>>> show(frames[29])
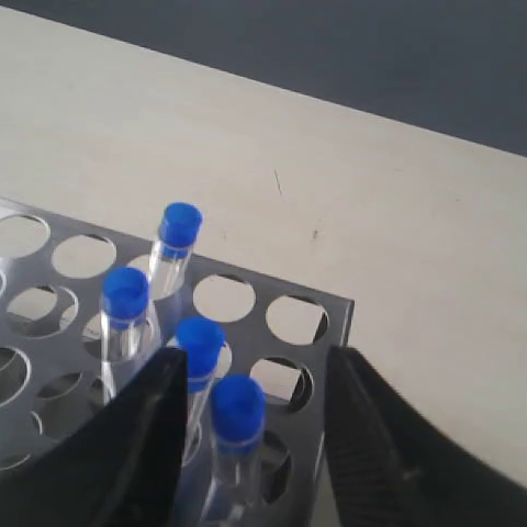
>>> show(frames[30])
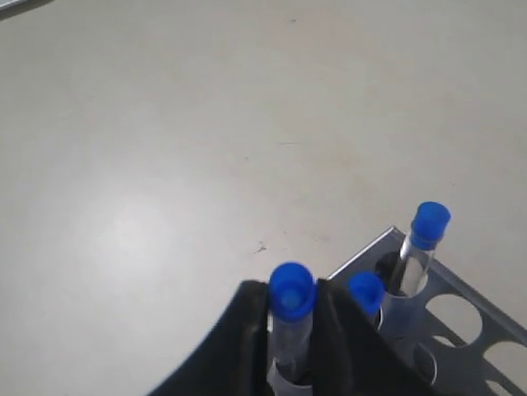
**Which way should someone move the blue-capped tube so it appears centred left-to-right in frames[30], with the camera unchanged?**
Left

